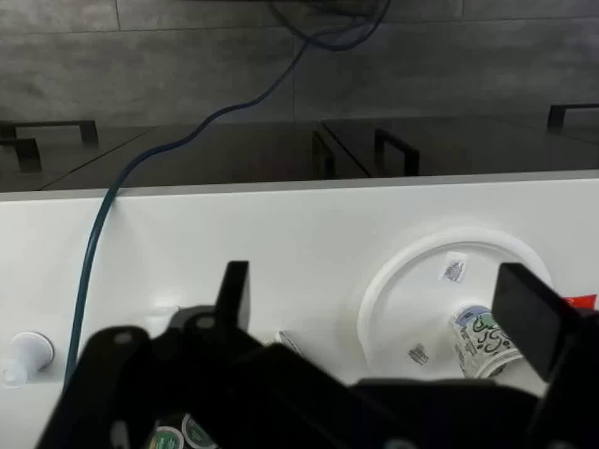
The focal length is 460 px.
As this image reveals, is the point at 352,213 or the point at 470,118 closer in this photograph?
the point at 352,213

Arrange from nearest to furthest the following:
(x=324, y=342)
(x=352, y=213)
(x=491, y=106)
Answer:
(x=352, y=213) → (x=324, y=342) → (x=491, y=106)

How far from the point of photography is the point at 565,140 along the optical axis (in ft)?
2.995

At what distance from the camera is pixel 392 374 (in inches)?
21.91

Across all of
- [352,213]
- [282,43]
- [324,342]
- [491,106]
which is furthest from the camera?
[491,106]

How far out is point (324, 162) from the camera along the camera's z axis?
642mm

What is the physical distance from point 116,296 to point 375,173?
1.179ft

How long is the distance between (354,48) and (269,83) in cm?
25.9

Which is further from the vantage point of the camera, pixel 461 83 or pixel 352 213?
pixel 461 83

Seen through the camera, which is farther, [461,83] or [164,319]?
[461,83]

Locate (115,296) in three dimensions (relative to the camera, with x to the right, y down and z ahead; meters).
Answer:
(-0.209, 0.082, 0.513)

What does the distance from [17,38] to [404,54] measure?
1.074 m

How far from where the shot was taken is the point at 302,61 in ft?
4.272

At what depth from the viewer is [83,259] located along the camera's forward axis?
1.634ft

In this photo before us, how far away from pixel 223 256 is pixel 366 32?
1009 mm

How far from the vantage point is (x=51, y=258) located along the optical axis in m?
0.497

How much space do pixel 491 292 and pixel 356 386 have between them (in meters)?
0.494

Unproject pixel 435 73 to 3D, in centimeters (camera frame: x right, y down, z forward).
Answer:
(39.4, -43.8, 134.1)

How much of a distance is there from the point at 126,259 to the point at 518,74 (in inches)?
50.65

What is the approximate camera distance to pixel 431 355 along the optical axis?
560 mm

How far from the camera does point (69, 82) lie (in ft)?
4.190

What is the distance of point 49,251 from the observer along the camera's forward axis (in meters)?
0.494

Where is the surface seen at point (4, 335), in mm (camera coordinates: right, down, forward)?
(-346, 130, 525)
